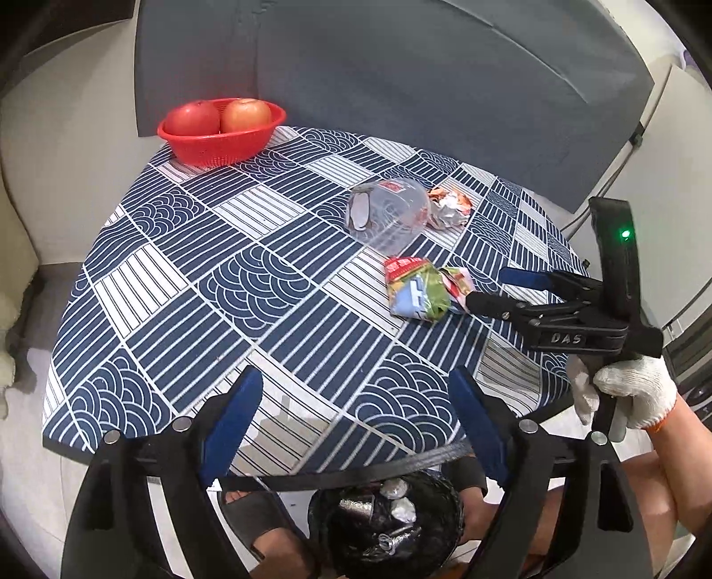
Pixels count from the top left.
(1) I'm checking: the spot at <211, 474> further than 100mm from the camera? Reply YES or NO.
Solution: NO.
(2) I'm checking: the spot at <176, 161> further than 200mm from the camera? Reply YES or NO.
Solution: YES.
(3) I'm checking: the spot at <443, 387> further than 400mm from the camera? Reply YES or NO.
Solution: NO.
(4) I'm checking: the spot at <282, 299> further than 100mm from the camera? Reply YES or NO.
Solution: YES.
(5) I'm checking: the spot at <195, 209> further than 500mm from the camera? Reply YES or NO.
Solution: NO.
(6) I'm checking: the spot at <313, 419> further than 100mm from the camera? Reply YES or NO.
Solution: YES.
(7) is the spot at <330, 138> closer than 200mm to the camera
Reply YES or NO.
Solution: NO.
